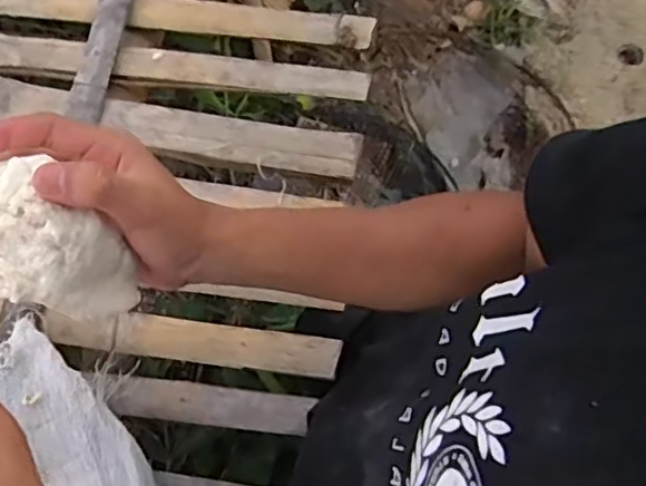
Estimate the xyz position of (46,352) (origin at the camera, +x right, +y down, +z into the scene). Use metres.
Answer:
(-0.211, 0.083, 0.511)

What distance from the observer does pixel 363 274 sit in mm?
440

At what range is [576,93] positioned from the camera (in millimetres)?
1537

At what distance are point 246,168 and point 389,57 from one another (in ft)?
3.311

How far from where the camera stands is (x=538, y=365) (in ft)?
0.879

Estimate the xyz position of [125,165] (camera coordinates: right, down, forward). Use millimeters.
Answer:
(-116, -45, 396)

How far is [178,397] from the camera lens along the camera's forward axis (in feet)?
1.782

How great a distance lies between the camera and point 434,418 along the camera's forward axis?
1.032 feet

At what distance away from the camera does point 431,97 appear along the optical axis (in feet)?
5.022

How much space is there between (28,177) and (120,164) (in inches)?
2.42

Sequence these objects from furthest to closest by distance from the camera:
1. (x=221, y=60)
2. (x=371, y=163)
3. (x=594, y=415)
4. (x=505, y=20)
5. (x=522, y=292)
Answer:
(x=505, y=20) > (x=371, y=163) > (x=221, y=60) > (x=522, y=292) > (x=594, y=415)

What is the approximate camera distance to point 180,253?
0.402 metres

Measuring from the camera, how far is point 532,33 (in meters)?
1.589

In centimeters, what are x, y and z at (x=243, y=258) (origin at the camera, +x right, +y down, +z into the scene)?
(-4.9, 0.9, 41.6)

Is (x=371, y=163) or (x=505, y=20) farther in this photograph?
(x=505, y=20)

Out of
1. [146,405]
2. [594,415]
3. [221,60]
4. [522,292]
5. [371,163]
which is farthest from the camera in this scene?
[371,163]

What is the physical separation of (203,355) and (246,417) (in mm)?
62

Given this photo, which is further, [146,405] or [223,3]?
[223,3]

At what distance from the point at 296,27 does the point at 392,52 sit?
0.912 metres

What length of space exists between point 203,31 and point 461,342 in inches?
18.06

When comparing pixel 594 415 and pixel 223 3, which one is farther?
pixel 223 3

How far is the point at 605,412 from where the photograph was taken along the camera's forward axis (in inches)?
8.99

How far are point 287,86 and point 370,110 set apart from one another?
2.663ft
